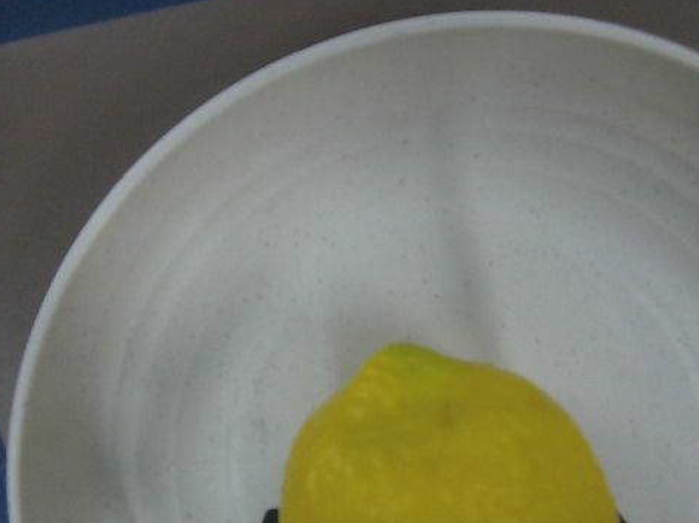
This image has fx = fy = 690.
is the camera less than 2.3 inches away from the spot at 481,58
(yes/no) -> No
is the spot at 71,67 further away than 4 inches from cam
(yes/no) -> Yes
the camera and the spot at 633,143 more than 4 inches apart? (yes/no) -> Yes
